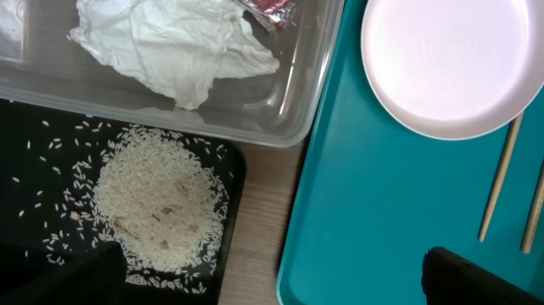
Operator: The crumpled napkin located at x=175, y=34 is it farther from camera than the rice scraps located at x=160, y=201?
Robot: No
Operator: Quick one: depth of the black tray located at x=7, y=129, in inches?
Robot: Approximately 11.6 in
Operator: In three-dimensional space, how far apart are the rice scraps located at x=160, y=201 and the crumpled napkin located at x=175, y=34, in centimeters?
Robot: Approximately 16.0 cm
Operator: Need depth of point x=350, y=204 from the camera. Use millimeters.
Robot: Approximately 324 mm
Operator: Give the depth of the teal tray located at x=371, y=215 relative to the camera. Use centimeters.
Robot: Approximately 32.7 cm
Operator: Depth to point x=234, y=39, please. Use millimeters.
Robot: Approximately 261 mm
